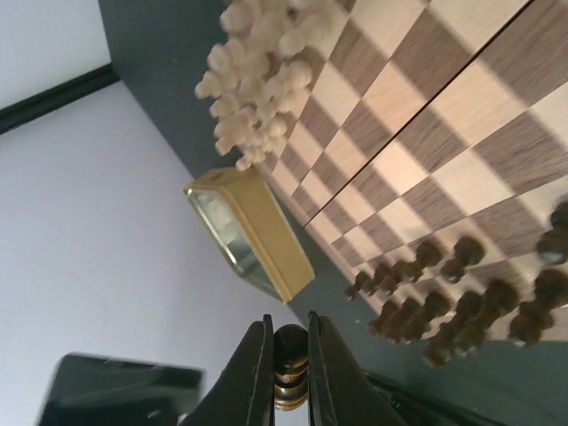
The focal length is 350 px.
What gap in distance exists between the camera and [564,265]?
15.9 centimetres

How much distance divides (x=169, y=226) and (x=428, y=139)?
62.4 centimetres

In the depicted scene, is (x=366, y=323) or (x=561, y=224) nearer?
(x=561, y=224)

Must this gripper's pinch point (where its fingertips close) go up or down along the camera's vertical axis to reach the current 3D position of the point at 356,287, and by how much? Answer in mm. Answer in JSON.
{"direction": "down", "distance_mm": 30}

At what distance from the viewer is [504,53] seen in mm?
127

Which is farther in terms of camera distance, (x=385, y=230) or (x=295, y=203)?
(x=295, y=203)

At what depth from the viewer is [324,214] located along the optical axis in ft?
0.999

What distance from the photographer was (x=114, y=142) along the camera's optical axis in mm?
713

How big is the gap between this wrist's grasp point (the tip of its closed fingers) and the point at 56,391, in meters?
0.112

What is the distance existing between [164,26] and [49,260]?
489 mm

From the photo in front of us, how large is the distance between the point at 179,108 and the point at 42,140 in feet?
1.159

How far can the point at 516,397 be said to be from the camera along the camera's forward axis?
0.945 ft

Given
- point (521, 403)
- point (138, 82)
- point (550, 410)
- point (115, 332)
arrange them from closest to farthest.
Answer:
point (550, 410)
point (521, 403)
point (138, 82)
point (115, 332)

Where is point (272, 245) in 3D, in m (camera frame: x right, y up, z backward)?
(-0.010, -0.039, -0.435)

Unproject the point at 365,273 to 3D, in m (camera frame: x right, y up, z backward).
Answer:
(0.076, -0.053, -0.310)

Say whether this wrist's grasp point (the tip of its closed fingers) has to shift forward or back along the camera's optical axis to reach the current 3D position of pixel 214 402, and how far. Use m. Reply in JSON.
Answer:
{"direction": "back", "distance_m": 0.042}

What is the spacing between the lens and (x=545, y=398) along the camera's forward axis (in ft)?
0.857

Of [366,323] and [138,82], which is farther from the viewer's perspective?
[138,82]

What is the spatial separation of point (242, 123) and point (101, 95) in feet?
1.892

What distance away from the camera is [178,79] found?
448 mm

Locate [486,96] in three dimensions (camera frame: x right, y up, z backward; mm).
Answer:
(85, 48, -141)

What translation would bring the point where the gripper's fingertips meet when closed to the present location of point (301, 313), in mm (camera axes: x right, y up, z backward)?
(36, -152, -552)

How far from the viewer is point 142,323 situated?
66.8cm

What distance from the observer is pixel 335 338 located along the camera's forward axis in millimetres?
75

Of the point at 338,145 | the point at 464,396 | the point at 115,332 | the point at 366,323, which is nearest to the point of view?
the point at 338,145

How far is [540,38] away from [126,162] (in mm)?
723

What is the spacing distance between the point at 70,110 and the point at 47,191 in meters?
0.172
